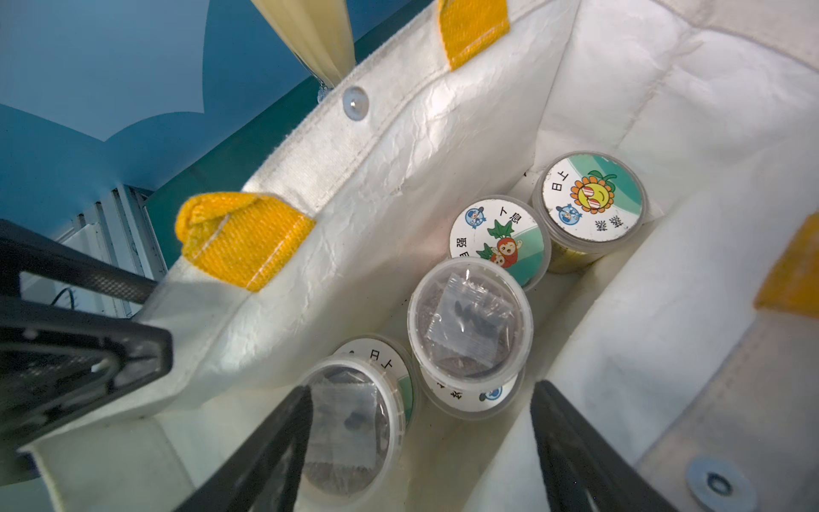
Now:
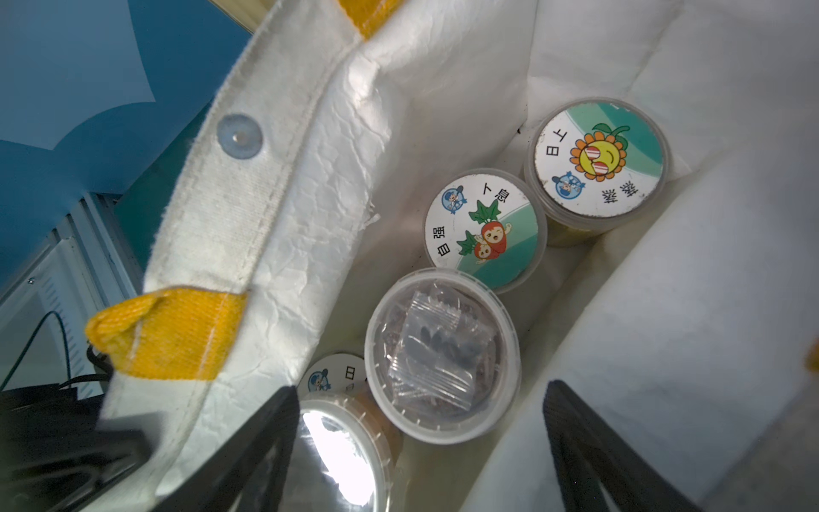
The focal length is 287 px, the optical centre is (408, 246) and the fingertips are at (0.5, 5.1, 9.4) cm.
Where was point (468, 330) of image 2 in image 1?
[493, 305]
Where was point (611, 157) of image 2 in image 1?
[602, 196]
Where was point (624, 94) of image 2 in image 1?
[613, 151]
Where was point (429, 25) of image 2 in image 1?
[492, 73]
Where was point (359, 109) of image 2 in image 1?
[430, 121]
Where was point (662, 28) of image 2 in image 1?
[642, 104]
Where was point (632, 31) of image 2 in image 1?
[622, 103]
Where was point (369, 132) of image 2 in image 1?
[427, 139]
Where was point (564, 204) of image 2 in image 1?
[565, 228]
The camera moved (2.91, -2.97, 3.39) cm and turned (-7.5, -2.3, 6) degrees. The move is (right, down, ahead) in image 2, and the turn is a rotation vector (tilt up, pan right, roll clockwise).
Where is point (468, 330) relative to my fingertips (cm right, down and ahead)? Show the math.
Same point in image 1: (493, 305)
Lens distortion: small
With the camera's turn undone = (493, 305) rotated by (7.5, 2.3, -6) degrees = (508, 258)
Shift in y = 258 - 330 = -72 px
Pixels from centre = 258 - 246 = 12 px
Depth = (focal length * move down - pixels from centre * move ahead) / shift = (287 * (-2.97) - 12 * 3.39) / (-72) = (-852.39 - 40.68) / (-72) = -893.07 / (-72) = 12.4 cm
Right of the camera ~ 2.6 cm
Down from the camera ~ 3.4 cm
From the fingertips = (right, down, depth) - fingertips = (2.6, 3.4, 12.4) - (0.5, 5.1, 9.4) = (2.1, -1.7, 3.0) cm
Would closing now pinch that exact spot? no
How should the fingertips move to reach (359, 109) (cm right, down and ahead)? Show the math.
Same point in image 1: (430, 121)
Lens distortion: small
With the camera's turn undone = (430, 121) rotated by (7.5, 2.3, -6) degrees = (427, 70)
Shift in x = 427 - 359 = 68 px
Pixels from centre = 427 - 408 = 19 px
Depth = (focal length * move right - pixels from centre * move ahead) / shift = (287 * 2.91 - 19 * 3.39) / 68 = (835.17 - 64.41) / 68 = 770.76 / 68 = 11.3 cm
Right of the camera ~ -1.9 cm
Down from the camera ~ -5.0 cm
From the fingertips = (right, down, depth) - fingertips = (-1.9, -5.0, 11.3) - (0.5, 5.1, 9.4) = (-2.4, -10.1, 1.9) cm
Would closing now pinch that exact spot? no
